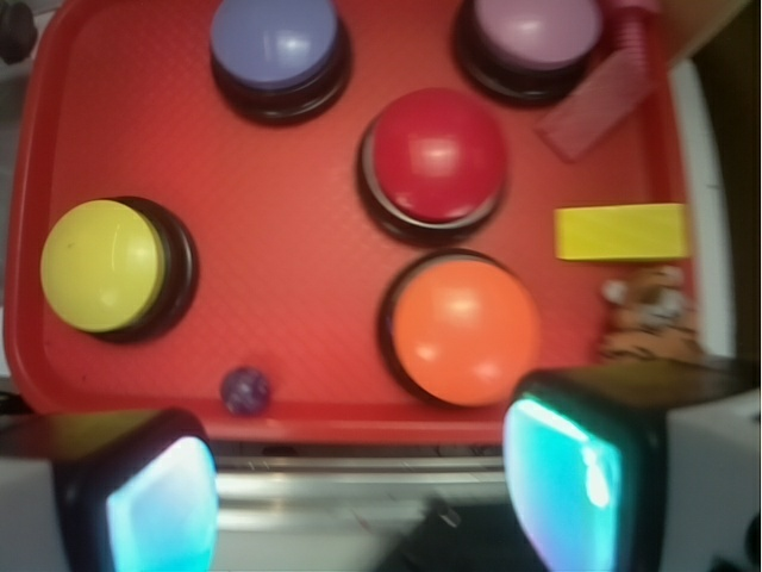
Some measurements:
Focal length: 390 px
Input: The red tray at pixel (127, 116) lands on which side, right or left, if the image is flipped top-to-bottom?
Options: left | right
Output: left
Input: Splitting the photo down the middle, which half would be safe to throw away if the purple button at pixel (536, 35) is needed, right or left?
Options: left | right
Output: left
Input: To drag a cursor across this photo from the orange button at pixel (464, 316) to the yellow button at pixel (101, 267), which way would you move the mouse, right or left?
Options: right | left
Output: left
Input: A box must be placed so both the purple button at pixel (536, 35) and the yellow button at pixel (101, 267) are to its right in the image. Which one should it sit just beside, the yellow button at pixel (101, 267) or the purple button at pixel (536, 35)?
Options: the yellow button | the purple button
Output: the yellow button
